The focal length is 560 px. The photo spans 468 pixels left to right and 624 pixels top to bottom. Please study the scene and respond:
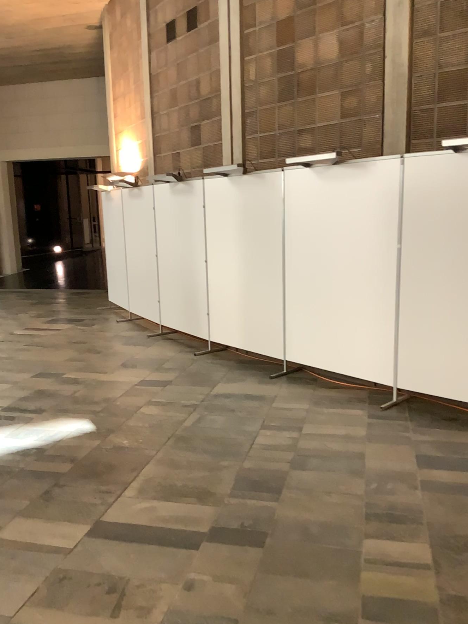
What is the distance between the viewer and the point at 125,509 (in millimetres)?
3066

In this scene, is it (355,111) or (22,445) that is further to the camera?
(355,111)

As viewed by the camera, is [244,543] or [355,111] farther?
[355,111]

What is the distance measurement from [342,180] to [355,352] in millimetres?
1456

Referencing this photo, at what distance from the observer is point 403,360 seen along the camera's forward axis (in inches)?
177

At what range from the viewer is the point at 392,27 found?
4.45 meters

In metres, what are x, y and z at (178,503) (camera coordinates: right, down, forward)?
(-0.31, 1.06, 3.11)

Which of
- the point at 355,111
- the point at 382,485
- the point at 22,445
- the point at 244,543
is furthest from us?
the point at 355,111

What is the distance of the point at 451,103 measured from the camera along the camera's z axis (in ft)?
13.8

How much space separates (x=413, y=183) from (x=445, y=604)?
2931 millimetres

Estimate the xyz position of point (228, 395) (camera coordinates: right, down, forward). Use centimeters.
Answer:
(-5, 72, 487)

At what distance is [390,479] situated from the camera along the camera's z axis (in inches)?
130

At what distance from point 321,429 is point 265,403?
27.5 inches

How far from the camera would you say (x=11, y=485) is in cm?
338

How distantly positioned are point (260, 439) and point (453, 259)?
1898 millimetres

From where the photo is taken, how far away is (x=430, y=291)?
13.9ft

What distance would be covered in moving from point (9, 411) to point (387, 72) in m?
4.08

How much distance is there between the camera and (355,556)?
2594 mm

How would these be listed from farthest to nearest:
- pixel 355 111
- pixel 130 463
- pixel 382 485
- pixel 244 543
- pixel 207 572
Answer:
pixel 355 111 → pixel 130 463 → pixel 382 485 → pixel 244 543 → pixel 207 572

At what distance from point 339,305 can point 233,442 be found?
1.64 metres

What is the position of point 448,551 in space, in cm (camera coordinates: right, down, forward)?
(99, 111, 261)

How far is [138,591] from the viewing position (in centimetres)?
240

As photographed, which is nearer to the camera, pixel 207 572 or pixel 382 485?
pixel 207 572
